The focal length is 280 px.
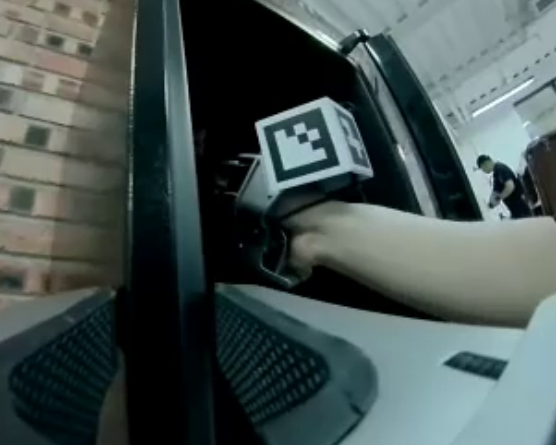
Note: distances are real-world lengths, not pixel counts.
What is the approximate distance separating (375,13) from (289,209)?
3020mm

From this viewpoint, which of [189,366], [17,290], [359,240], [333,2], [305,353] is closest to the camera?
[305,353]

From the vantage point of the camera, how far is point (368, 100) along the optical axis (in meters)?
0.390

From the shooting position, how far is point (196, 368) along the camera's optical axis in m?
0.117

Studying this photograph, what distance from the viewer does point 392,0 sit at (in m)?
2.219

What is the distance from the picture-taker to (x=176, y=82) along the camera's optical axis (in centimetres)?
13.0

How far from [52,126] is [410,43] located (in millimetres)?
3636

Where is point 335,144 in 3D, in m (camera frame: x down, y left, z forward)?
(-0.057, -0.045, 0.216)

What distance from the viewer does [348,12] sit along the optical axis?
2.219m

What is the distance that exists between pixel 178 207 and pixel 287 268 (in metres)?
0.165

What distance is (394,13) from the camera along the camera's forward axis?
94.40 inches

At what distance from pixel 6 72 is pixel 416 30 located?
3553 mm

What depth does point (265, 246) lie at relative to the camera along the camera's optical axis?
10.55 inches

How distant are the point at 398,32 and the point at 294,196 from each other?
3324 mm

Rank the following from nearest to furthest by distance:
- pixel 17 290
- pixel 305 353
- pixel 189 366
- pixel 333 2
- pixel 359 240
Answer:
pixel 305 353
pixel 189 366
pixel 359 240
pixel 17 290
pixel 333 2

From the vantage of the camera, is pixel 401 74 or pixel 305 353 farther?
pixel 401 74

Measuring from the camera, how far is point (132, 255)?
0.341 ft

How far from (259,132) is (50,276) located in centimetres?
36.0

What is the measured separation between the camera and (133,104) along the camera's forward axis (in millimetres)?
114

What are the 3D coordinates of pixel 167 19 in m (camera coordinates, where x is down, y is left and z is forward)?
(-0.130, 0.064, 0.137)

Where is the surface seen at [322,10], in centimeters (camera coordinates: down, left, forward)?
(-177.5, -52.3, 207.4)

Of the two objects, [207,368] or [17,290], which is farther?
[17,290]

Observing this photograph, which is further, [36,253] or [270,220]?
[36,253]
